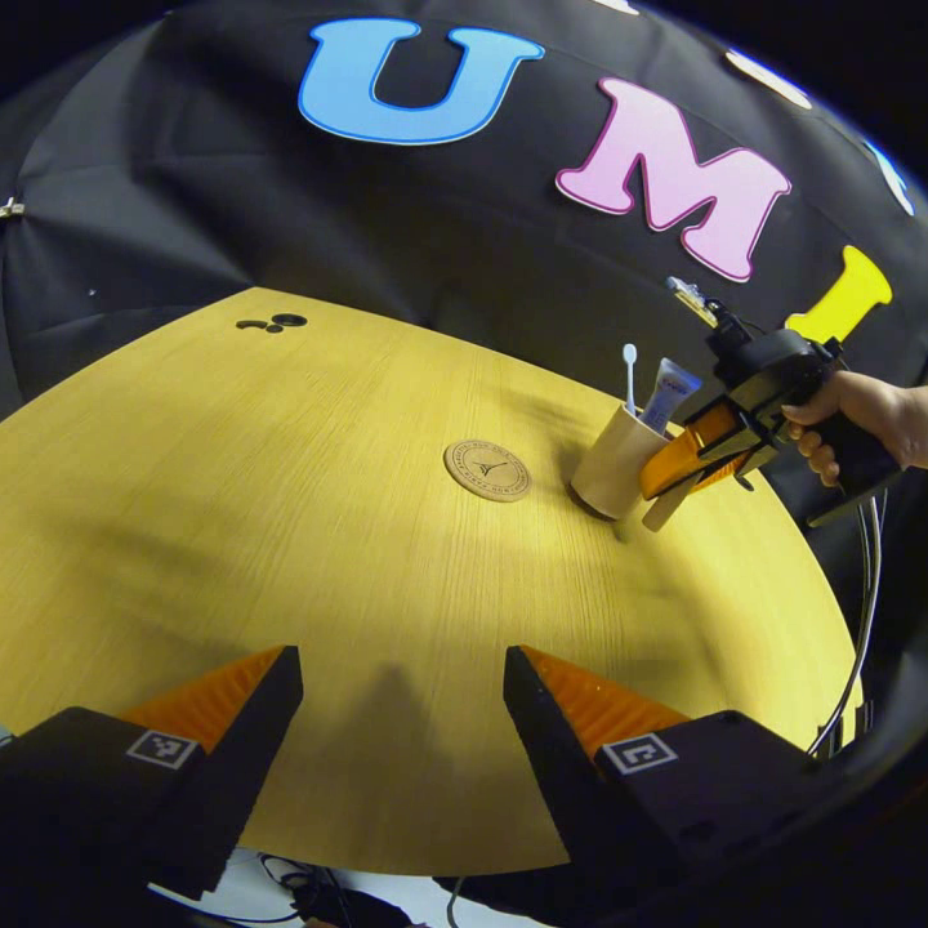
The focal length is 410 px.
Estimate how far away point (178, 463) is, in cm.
28.2
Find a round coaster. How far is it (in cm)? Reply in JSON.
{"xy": [481, 462], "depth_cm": 39.5}
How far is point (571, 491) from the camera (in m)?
0.404
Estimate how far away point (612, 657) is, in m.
0.250
